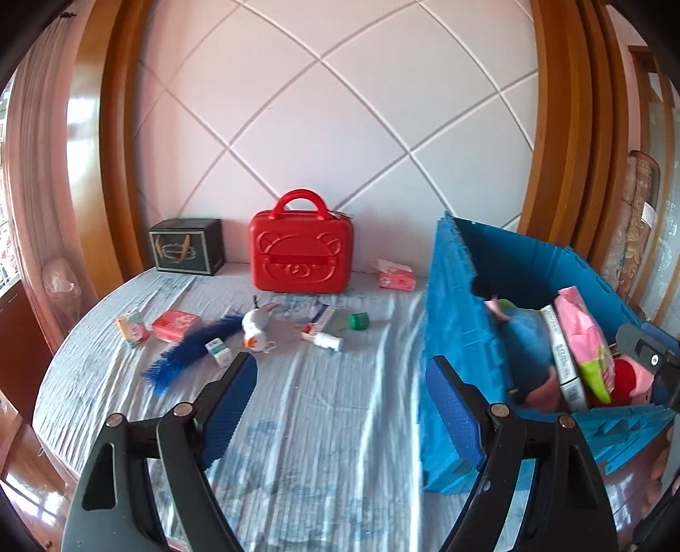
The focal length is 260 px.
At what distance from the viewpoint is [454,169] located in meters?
0.73

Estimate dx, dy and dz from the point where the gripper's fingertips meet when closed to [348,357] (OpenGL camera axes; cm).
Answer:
(2.1, -12.6, -44.8)

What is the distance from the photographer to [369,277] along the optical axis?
895mm

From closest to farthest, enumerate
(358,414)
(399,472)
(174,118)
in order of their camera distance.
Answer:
1. (399,472)
2. (358,414)
3. (174,118)

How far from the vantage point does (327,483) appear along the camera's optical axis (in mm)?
329

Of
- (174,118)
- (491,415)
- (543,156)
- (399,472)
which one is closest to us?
(491,415)

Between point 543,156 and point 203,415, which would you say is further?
point 543,156

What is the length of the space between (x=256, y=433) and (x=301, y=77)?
0.94 metres

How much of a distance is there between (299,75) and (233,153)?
1.121 ft

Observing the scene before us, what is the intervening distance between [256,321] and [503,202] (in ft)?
2.89

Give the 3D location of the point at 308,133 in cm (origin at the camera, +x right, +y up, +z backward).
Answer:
(-9.5, 47.5, -70.9)

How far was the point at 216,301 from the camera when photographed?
28.48 inches

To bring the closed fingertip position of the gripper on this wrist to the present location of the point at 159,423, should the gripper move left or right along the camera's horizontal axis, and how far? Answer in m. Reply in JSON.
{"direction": "left", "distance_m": 0.058}

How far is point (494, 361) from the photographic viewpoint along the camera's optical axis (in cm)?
17.7

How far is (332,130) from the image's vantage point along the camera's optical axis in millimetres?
701

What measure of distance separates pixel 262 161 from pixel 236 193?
0.15 meters

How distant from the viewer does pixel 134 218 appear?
77.8 centimetres

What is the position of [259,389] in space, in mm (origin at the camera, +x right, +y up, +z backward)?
(-159, -207, -481)

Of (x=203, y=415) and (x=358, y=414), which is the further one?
(x=358, y=414)

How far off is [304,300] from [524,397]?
0.64m

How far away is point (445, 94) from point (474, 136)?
0.17m

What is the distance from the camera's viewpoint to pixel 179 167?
2.505 ft

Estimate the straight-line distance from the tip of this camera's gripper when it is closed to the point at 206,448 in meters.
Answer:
0.08

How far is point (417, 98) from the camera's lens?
0.62 m

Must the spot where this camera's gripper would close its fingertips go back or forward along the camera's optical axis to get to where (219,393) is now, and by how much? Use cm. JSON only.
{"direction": "back", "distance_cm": 4.8}

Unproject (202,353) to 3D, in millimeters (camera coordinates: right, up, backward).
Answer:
(-315, -155, -531)
